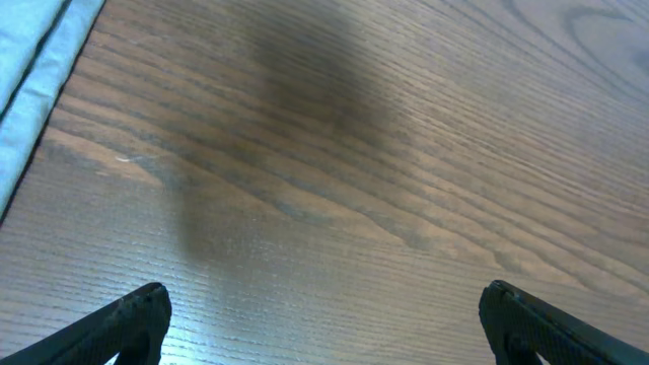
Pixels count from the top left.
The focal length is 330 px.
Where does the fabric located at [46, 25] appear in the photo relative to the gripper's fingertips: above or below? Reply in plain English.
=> In the photo, the fabric located at [46, 25] is above the gripper's fingertips.
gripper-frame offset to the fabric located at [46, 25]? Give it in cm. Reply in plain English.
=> It needs 14.8 centimeters to the left, 7.1 centimeters up and 12.0 centimeters forward.
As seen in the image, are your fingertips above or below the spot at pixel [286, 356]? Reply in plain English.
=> In the image, the fingertips are above the spot at pixel [286, 356].
